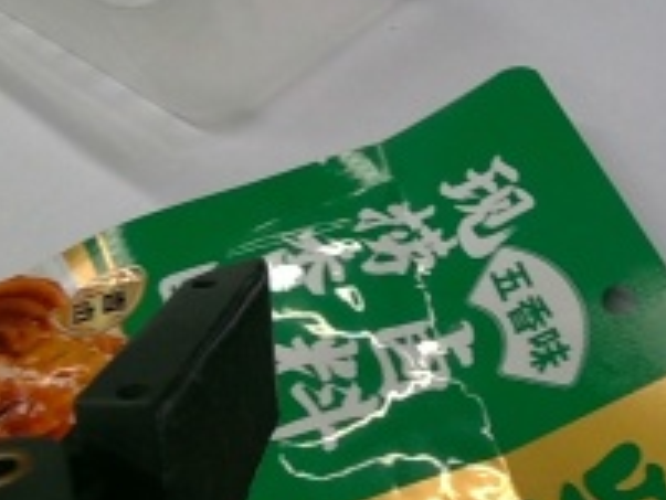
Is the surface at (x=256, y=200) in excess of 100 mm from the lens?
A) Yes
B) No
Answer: A
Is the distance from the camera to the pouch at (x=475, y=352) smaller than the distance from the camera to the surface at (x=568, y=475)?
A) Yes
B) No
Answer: B
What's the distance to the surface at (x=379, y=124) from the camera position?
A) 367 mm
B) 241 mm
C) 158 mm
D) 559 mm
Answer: B
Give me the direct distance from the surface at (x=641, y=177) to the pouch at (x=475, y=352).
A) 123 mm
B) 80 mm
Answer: B
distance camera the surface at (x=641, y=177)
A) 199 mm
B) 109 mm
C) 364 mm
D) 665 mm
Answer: A
